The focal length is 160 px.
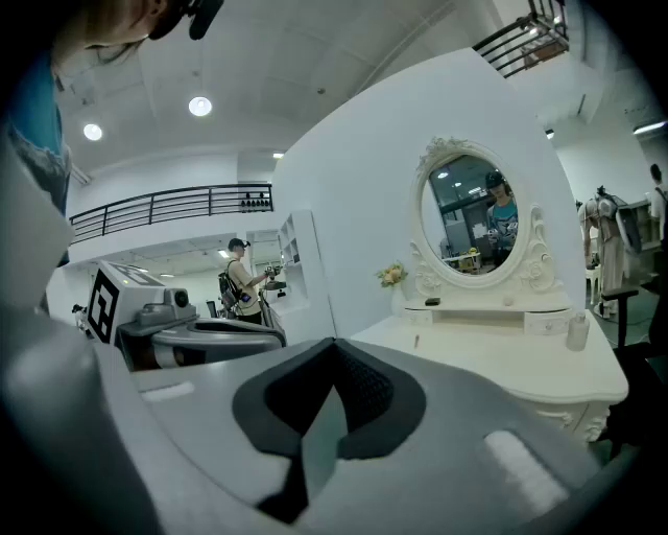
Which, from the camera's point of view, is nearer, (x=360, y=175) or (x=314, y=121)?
(x=360, y=175)

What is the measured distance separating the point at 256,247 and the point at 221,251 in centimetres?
108.0

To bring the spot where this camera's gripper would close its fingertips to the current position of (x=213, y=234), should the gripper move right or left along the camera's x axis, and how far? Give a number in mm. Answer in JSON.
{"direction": "left", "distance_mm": 2631}

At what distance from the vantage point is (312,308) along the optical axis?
5.775ft

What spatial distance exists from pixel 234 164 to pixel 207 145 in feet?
3.050

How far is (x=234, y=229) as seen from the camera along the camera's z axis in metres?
3.135

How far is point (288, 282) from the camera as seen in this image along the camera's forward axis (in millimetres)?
2449

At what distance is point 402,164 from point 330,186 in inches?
32.34

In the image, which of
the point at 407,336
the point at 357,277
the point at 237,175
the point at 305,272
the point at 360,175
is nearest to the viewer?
the point at 407,336

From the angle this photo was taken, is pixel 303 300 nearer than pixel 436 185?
No

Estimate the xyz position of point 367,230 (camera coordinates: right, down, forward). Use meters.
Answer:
(0.252, -0.247, 1.145)

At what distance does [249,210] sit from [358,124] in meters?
3.301

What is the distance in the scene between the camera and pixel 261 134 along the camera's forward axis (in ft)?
10.858

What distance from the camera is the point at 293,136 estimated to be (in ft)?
11.862

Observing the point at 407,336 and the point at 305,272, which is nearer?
the point at 407,336

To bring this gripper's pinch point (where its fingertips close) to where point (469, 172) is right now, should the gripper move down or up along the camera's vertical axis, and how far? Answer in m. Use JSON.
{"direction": "up", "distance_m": 0.460}

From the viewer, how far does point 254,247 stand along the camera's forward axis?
3.941m

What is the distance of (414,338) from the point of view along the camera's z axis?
1.937 ft

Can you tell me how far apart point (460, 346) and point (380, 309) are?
2.419 ft

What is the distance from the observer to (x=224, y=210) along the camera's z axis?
3.196 meters

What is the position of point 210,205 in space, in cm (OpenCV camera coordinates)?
(-289.6, -136.3, 301.8)

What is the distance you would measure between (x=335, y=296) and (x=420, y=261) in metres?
1.086

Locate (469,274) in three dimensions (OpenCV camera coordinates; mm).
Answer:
(637, 51, 611)

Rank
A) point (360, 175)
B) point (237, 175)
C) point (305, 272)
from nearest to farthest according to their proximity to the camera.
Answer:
point (360, 175), point (305, 272), point (237, 175)

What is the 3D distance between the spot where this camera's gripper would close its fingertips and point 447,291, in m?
0.818

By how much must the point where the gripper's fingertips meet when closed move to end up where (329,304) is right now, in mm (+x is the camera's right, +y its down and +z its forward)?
(-51, 441, 1756)

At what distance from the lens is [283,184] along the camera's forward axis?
2.732 m
